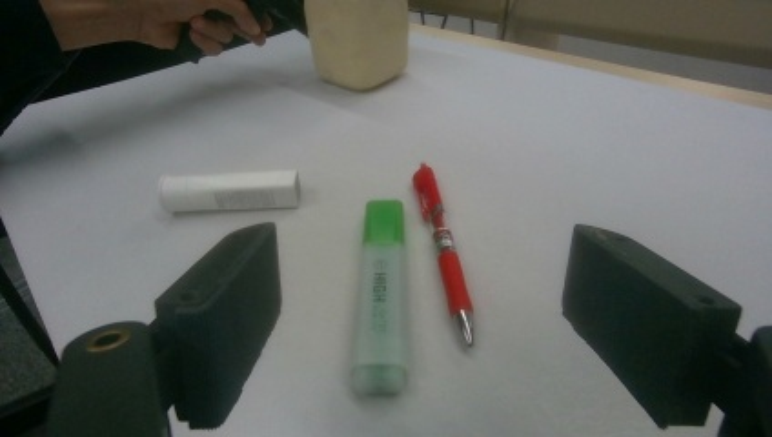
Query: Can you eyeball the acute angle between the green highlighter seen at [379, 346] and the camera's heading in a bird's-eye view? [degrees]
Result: 3°
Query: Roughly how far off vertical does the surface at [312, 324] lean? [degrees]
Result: 90°
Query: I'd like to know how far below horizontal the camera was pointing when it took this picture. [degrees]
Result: 41°
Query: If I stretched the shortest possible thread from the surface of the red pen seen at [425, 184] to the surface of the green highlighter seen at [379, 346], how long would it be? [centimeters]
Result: 1.4 centimetres
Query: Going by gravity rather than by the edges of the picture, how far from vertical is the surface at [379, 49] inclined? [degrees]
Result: 1°
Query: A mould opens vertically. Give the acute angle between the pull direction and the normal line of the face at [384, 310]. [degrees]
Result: 2°
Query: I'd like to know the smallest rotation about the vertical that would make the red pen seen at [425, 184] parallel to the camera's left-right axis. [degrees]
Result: 85°
